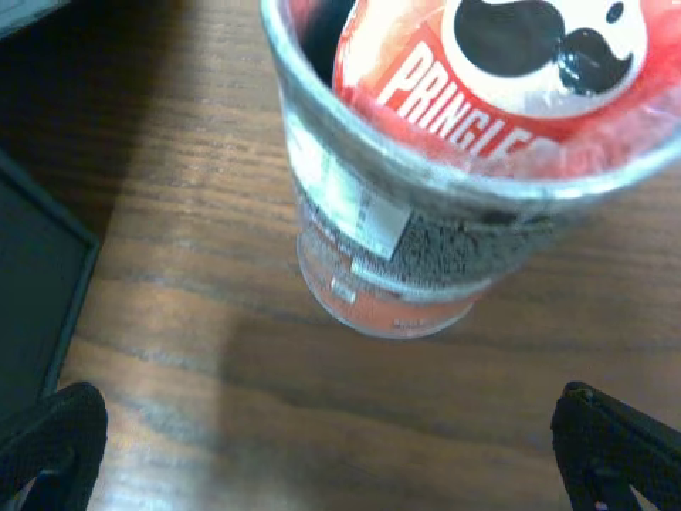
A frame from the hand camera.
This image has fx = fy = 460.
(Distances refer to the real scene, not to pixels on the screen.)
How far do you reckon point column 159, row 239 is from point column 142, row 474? 0.077 metres
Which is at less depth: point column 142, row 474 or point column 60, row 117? Point column 142, row 474
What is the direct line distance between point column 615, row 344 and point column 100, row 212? 0.188 metres
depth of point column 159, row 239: 0.163 metres
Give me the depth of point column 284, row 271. 0.161 metres
